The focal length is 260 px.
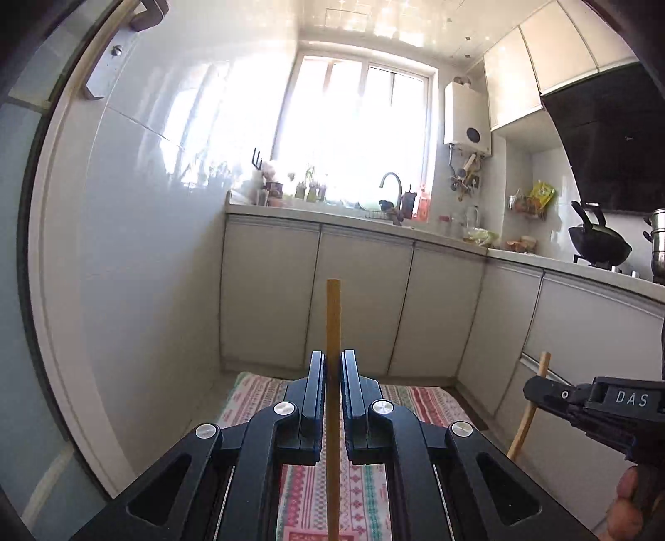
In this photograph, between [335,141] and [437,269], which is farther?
[335,141]

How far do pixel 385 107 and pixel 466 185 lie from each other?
826 mm

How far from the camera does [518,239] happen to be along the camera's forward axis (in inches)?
51.44

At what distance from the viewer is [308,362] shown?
1.137m

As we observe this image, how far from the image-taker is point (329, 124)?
4.988 feet

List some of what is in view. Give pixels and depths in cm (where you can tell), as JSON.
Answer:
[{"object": "sink tap", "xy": [400, 189], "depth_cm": 138.0}, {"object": "wok", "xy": [599, 244]}, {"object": "wooden chopstick", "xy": [333, 316]}, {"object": "white wall", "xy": [137, 250], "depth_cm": 43.6}]

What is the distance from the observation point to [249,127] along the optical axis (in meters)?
0.976

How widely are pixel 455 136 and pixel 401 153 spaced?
420 mm

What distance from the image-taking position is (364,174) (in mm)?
1604

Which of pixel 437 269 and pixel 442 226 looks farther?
pixel 442 226

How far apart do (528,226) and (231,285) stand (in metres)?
1.790

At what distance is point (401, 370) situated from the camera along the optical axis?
1185 mm

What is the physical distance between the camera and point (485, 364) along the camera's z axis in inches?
39.46

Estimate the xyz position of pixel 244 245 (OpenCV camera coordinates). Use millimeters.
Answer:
(-371, -193, 1007)

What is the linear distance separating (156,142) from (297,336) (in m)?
0.919

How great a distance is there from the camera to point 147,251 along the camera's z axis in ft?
1.574

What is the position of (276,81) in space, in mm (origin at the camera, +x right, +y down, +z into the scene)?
(-350, -1272, 1133)
